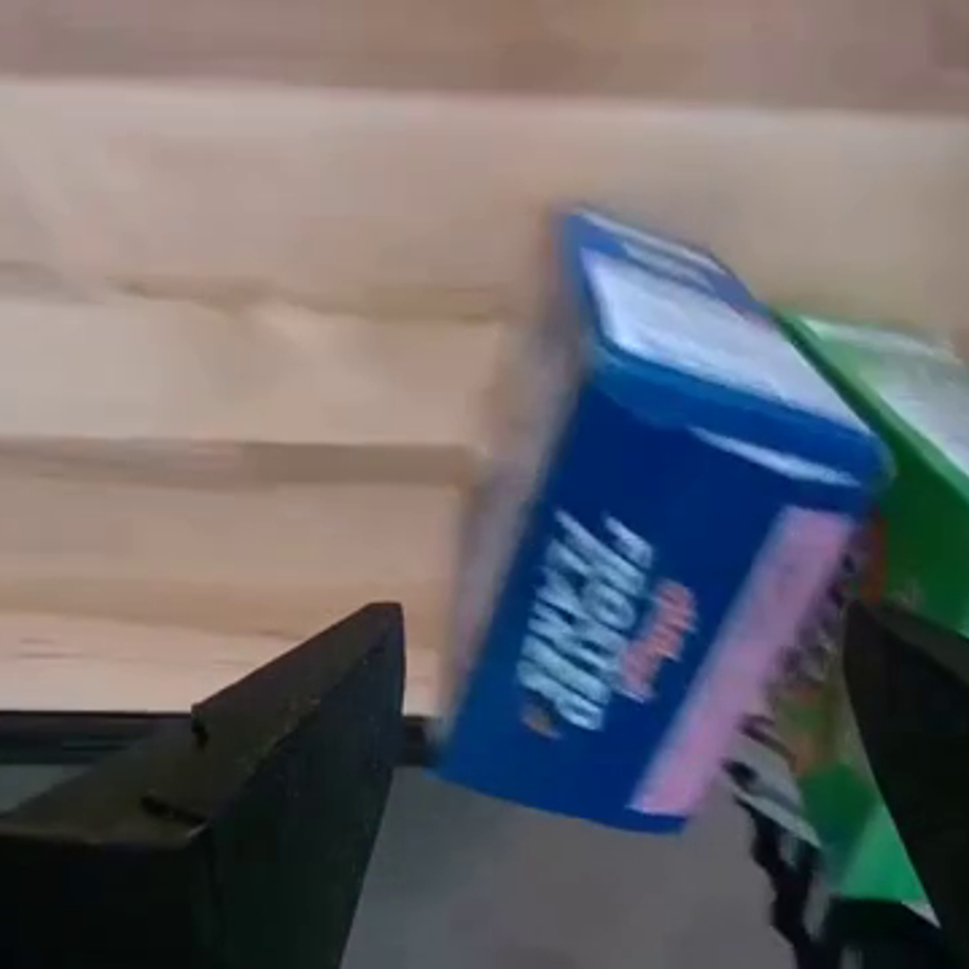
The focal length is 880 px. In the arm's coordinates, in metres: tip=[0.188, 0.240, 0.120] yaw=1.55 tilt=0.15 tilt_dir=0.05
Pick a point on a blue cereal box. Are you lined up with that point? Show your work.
Blue cereal box: pixel (682, 480)
Spot straight below the gripper: (625, 569)
Gap right in the picture: about 0.007 m
Gap up in the picture: about 0.013 m
Picture right, in the arm's axes = (cos(yaw), sin(yaw)) = (cos(1.55), sin(1.55)) = (0.021, 1.000)
Picture up, in the arm's axes = (-sin(yaw), cos(yaw)) = (-1.000, 0.021)
Move = gap right * picture right + gap up * picture up = 0.007 * (0.021, 1.000) + 0.013 * (-1.000, 0.021) = (-0.013, 0.007) m
Target = tip + move = (0.188, 0.240) + (-0.013, 0.007) = (0.175, 0.247) m
Distance to move = sqrt((-0.013)^2 + 0.007^2) = 0.015 m
Lined up (within 0.02 m)? 0.015 < 0.02, so yes
